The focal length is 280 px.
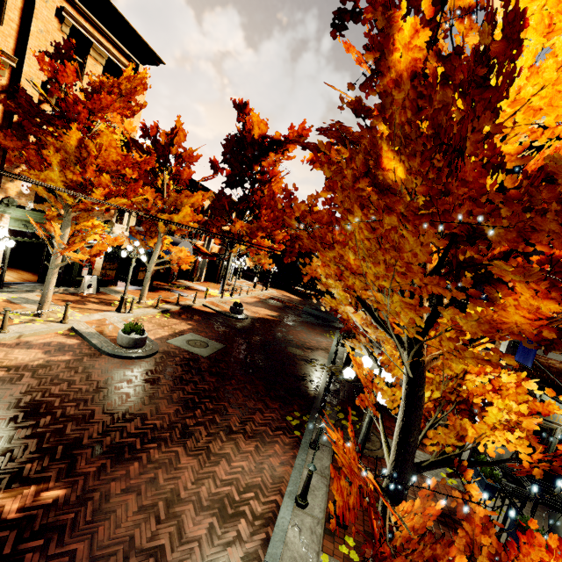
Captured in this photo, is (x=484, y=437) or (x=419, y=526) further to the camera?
(x=484, y=437)

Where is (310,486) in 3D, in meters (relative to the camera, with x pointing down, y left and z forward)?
(4.71, -0.68, 6.45)

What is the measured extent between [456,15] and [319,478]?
8.76m

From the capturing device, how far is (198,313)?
1842 centimetres

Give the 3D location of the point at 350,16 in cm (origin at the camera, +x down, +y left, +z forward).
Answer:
(-295, -78, 313)

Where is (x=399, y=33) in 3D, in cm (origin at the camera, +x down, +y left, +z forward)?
(-168, -81, 191)

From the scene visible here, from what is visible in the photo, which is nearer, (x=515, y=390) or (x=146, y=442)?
(x=515, y=390)

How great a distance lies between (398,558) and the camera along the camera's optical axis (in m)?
2.14

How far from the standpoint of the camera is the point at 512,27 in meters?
1.76

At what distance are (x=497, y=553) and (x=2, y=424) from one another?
858 centimetres

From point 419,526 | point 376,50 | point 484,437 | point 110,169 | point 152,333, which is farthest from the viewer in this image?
point 152,333

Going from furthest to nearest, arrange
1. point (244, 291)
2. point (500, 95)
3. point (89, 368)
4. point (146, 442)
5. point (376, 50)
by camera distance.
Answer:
1. point (244, 291)
2. point (89, 368)
3. point (146, 442)
4. point (376, 50)
5. point (500, 95)

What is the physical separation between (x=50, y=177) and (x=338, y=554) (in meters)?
13.2

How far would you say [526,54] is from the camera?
1.94 meters

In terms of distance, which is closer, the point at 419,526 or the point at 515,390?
the point at 419,526

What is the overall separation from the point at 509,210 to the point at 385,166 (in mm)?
1125

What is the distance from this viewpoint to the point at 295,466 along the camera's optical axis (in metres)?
6.91

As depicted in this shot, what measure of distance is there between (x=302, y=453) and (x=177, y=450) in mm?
3177

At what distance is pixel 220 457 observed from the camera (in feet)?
22.1

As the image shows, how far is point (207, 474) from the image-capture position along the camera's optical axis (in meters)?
6.16

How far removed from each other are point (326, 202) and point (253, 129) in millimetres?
21708

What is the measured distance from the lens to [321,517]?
571 centimetres

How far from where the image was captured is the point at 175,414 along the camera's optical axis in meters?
7.86
